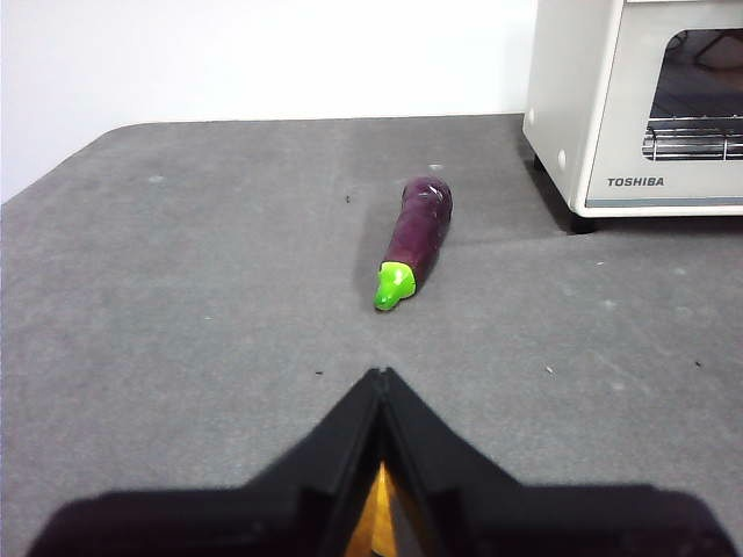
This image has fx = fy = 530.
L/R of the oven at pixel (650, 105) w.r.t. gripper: right
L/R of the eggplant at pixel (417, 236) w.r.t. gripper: right
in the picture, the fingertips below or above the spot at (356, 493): above
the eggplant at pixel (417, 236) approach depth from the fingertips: 268 mm
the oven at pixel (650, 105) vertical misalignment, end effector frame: up: 56 mm
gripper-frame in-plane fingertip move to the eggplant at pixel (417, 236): right: 26 mm, down: 35 mm
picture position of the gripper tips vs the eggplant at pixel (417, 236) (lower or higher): lower
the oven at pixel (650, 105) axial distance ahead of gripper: 279 mm
